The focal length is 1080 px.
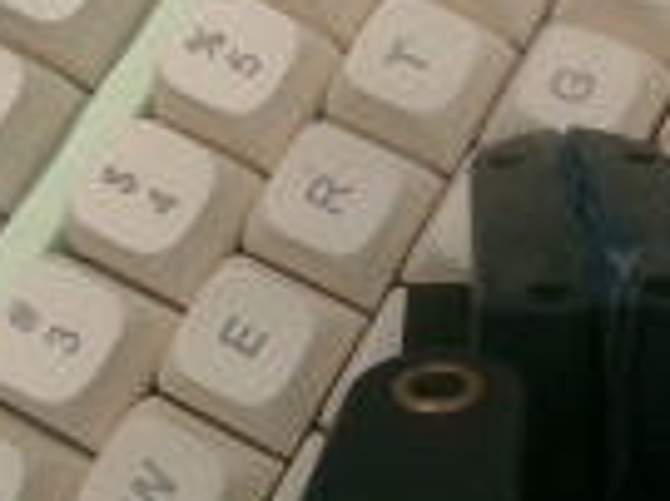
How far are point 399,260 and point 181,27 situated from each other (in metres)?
0.038

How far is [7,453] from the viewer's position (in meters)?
0.118

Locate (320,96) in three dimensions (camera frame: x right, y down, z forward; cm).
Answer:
(-0.1, -1.8, 13.1)

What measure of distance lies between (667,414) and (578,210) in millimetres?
22

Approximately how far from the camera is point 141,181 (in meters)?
0.126

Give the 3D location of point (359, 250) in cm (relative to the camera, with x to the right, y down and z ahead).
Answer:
(0.3, 0.0, 12.0)

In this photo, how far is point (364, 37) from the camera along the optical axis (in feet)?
0.422

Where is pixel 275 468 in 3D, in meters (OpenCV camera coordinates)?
(-0.006, 0.024, 0.117)

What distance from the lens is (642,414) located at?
8.2 cm

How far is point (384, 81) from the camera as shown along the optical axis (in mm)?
126

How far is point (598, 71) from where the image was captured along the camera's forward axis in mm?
120

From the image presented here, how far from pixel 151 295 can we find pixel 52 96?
0.093 ft

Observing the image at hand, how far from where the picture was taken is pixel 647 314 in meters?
0.080

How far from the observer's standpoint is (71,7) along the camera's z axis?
0.135m

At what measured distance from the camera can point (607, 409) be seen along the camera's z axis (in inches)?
3.24

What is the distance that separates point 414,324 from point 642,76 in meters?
0.045

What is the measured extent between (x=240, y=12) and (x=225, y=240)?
2.7cm

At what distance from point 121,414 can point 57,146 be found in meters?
0.036
